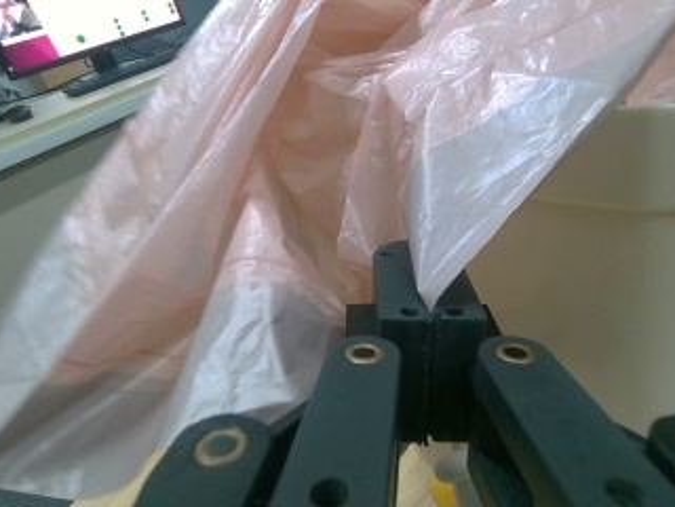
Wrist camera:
From the camera, how far is the point at column 471, row 161? A rough figure will do. Reply in plain English.

I'd estimate 3 inches.

Roughly how far is the point at column 119, row 24 from the point at column 28, row 136 in the actual scene? A rough figure will do. Reply in plain English.

Just about 25 inches.

Guess how far the point at column 469, row 396 is from the lens. A rough figure will do. Reply in plain English.

Roughly 3 inches.

In this picture, how far from the camera is the point at column 28, row 136? A rough figure will do. Reply in plain English.

Estimated at 46 inches.

Estimate how far the point at column 471, row 161 lies from the point at column 161, row 60 in the physical scene. A rough figure will do. Reply in plain English.

That's roughly 66 inches.

Looking at this photo, would you say the point at column 161, row 60 is nearer to the camera than the point at column 528, row 176?

no

